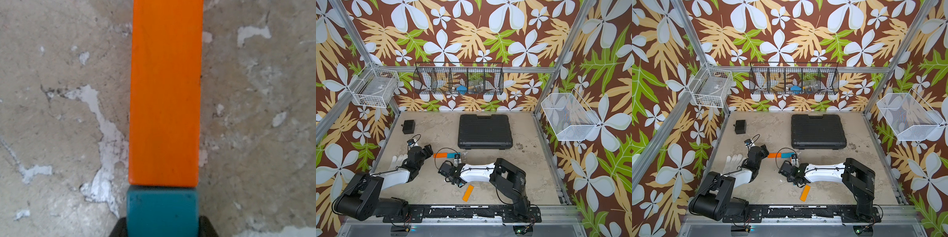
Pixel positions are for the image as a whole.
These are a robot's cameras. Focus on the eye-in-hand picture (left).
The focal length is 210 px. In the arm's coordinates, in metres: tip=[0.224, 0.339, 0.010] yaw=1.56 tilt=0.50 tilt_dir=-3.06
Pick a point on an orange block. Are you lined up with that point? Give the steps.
Orange block: at (166, 67)
Going straight down, the gripper lands at: (162, 229)
Error right in the picture ≈ 0.002 m
Error up in the picture ≈ 0.066 m
Picture right, in the arm's axes = (cos(yaw), sin(yaw)) = (cos(1.56), sin(1.56)) = (0.011, 1.000)
Picture up, in the arm's axes = (-sin(yaw), cos(yaw)) = (-1.000, 0.011)
Move = error right * picture right + error up * picture up = 0.002 * (0.011, 1.000) + 0.066 * (-1.000, 0.011) = (-0.066, 0.003) m
Target = tip + move = (0.224, 0.339) + (-0.066, 0.003) = (0.158, 0.342) m
Distance to move = sqrt((-0.066)^2 + 0.003^2) = 0.066 m
Lined up (within 0.02 m)? 0.066 >= 0.02, so no
